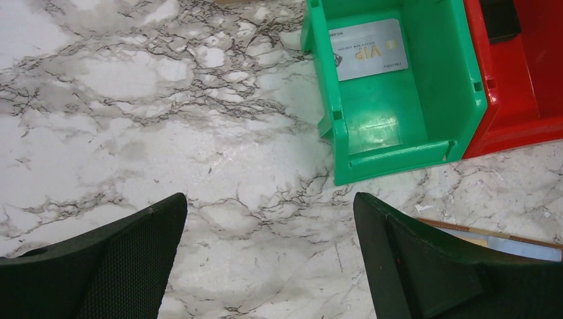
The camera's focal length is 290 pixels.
- Where's the green bin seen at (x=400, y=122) relative to the claw, left or right?
- Right
- How far to go forward till I'm level with the green bin? No need to be exact. Write numbers in words.
- Fourteen centimetres
